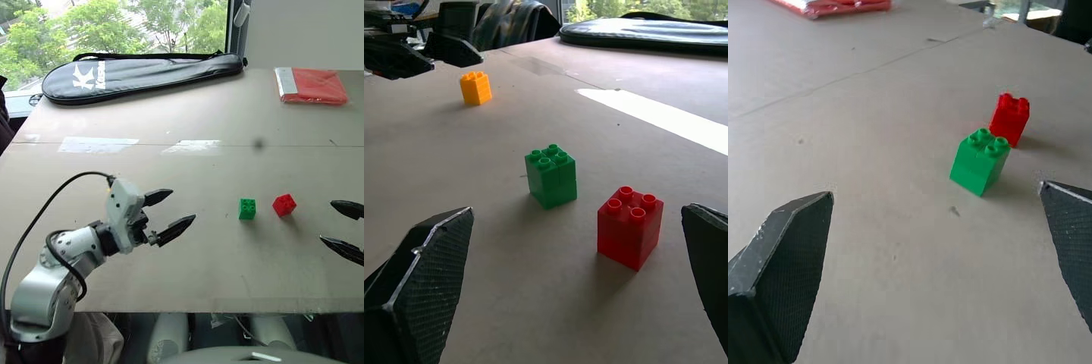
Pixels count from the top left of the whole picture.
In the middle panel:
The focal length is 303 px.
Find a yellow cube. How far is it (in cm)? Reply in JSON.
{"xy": [474, 87], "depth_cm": 43.5}
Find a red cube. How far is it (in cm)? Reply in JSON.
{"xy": [629, 226], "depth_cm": 17.4}
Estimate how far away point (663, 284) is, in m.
0.176
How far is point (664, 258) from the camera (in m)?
0.192
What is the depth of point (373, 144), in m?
0.367
